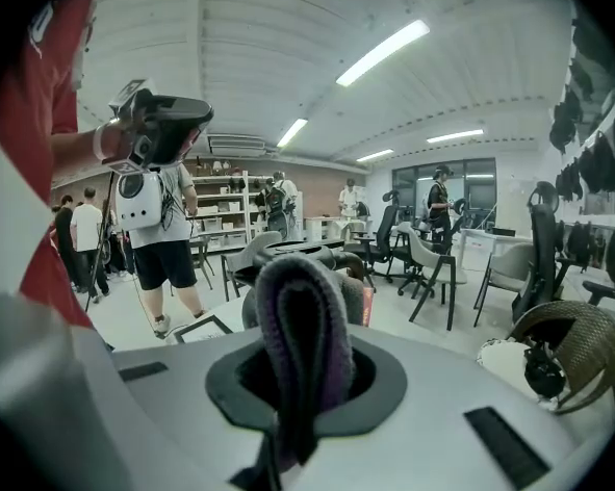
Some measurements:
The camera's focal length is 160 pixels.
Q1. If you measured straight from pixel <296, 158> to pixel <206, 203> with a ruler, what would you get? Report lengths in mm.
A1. It's about 2850 millimetres.

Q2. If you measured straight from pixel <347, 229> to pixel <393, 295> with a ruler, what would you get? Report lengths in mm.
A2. It's about 1843 millimetres.

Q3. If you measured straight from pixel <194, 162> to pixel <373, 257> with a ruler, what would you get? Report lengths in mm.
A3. It's about 4715 millimetres.

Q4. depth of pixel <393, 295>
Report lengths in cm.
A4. 159.5 centimetres, roughly.

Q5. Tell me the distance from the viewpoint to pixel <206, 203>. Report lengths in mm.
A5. Pixel <206, 203> sits about 3550 millimetres away.

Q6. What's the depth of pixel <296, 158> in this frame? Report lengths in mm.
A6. Pixel <296, 158> sits about 4399 millimetres away.

